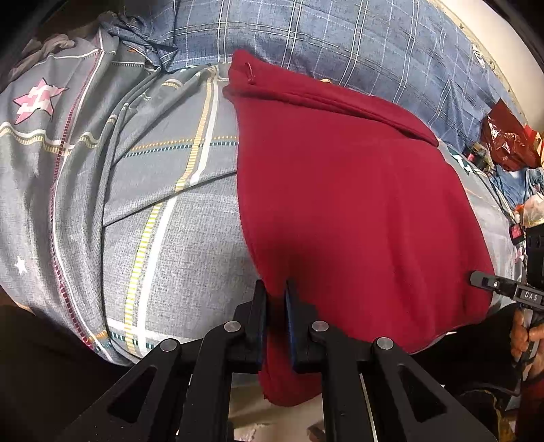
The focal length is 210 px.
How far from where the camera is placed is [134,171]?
173 mm

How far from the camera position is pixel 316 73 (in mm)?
399

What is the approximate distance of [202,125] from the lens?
0.220 metres

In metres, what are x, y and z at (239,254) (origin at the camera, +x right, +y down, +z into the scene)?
(-0.025, 0.018, 0.158)

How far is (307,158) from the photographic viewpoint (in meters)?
0.200

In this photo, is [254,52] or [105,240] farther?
[254,52]

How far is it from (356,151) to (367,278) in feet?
0.486

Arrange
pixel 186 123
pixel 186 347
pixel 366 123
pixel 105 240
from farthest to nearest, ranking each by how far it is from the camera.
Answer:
pixel 366 123
pixel 186 123
pixel 105 240
pixel 186 347

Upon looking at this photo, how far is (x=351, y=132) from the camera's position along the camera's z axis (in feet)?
0.806

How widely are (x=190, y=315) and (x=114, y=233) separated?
0.311 feet

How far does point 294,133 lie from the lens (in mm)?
220

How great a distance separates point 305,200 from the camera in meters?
0.175

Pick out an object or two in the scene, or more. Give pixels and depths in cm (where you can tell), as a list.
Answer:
- grey patterned bed sheet (163, 210): 16.1 cm
- blue plaid pillow (340, 44)
- dark red garment (353, 204): 18.3 cm

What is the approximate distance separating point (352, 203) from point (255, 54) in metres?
0.418

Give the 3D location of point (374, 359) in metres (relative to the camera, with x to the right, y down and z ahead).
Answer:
(0.038, 0.048, 0.062)

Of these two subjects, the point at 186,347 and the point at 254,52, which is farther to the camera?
the point at 254,52

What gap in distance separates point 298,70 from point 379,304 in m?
0.498

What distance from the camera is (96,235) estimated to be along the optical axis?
135 millimetres
